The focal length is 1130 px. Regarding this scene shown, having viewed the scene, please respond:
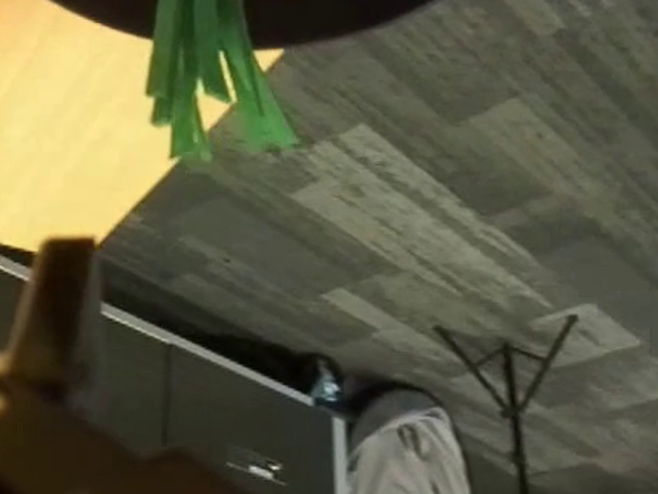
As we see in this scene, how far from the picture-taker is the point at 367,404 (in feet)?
8.839

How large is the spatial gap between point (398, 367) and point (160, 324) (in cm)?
55.8

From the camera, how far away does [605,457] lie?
9.810 ft

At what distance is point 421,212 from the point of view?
6.504 feet

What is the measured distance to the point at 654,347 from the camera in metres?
2.442

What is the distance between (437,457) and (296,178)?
3.456ft

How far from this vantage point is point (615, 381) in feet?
8.472

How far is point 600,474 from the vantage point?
10.173 ft

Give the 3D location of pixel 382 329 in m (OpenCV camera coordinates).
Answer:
(0.110, 0.171, 2.370)

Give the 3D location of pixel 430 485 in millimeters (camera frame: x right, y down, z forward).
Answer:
(233, 557, 2664)

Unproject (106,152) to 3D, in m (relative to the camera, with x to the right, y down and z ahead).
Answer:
(-0.102, -0.043, 0.509)

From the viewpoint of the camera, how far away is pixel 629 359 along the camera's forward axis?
8.164 feet

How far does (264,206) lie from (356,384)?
754mm

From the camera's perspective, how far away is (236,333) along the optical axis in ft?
7.762

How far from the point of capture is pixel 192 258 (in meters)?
2.105
